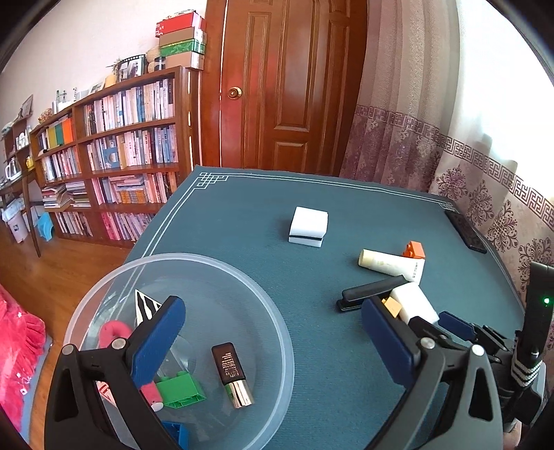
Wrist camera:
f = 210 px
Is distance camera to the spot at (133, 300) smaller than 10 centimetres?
Nope
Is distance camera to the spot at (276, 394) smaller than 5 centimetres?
Nope
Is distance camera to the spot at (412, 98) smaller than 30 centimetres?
Nope
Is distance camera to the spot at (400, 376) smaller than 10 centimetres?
Yep
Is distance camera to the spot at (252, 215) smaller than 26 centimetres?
Nope
